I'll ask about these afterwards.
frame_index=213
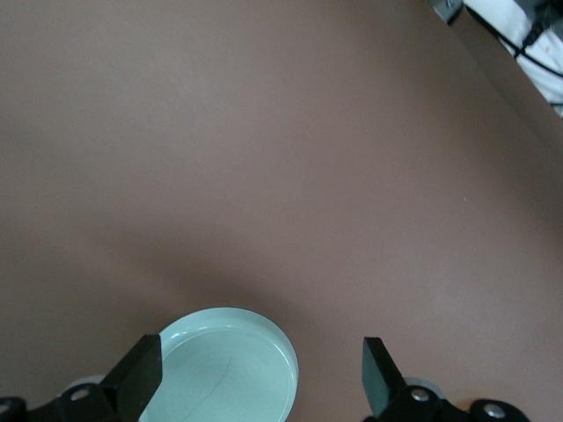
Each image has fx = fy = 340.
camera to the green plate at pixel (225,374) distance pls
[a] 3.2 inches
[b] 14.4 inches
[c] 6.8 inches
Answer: b
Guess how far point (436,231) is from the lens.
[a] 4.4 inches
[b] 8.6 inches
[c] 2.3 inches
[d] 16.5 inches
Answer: d
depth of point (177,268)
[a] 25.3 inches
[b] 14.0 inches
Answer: b
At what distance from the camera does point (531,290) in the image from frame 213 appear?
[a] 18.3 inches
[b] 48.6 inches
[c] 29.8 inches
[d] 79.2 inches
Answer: a
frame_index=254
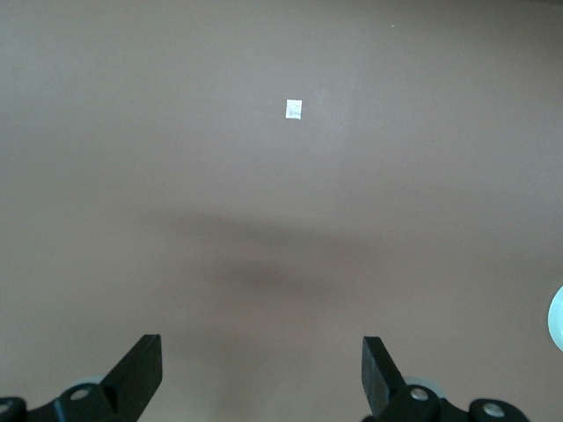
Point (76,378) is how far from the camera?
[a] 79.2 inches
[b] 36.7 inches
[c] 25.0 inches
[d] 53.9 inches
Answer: c
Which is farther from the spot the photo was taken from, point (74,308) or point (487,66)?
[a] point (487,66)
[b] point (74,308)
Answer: b
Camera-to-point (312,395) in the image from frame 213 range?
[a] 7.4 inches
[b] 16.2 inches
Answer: b
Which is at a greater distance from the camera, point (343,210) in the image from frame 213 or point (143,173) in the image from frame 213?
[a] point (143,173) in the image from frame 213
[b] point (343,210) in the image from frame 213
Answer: b
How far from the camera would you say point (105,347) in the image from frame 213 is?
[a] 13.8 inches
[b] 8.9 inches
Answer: a
